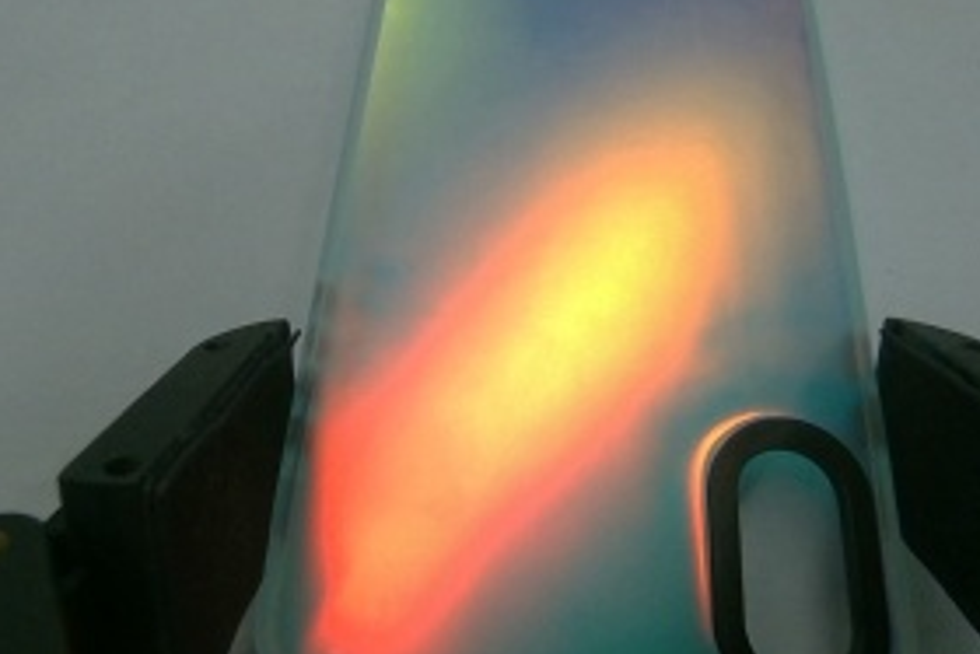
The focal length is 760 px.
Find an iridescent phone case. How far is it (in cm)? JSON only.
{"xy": [586, 382], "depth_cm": 9.3}
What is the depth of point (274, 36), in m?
0.136
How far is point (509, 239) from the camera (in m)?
0.100
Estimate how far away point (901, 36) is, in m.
0.139
